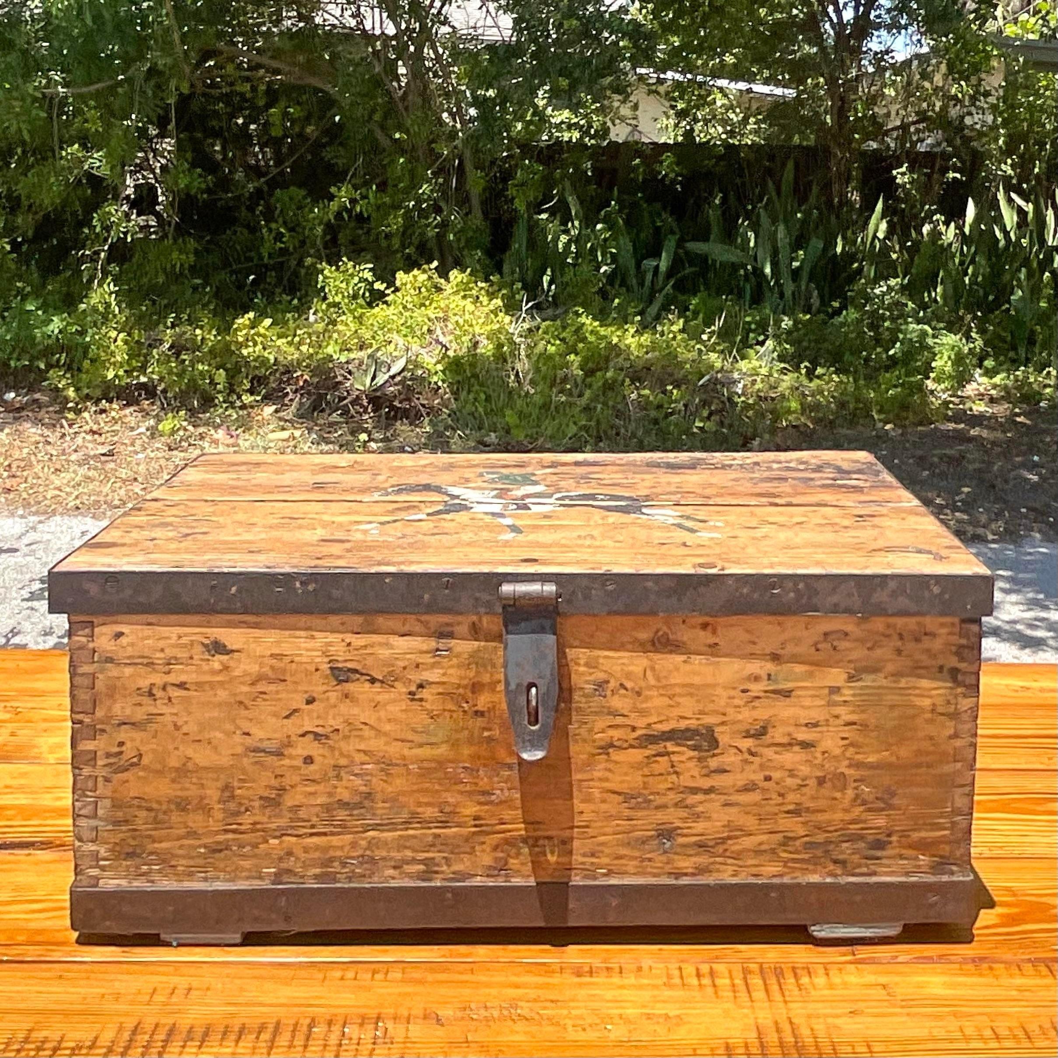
Estimate how far from the lens the metal latch is. Answer in a sentence.
It's roughly 1.49 metres from the lens.
The wooden chest — depth? Tell me briefly.
About 1.50 metres from the camera.
What's the camera's distance to the point at (23, 674)? Tell me briefly.
2.10 metres.
Tell me the distance from the viewpoint to the chest lid. Answer in a sentence.
It's about 1.59 metres away.
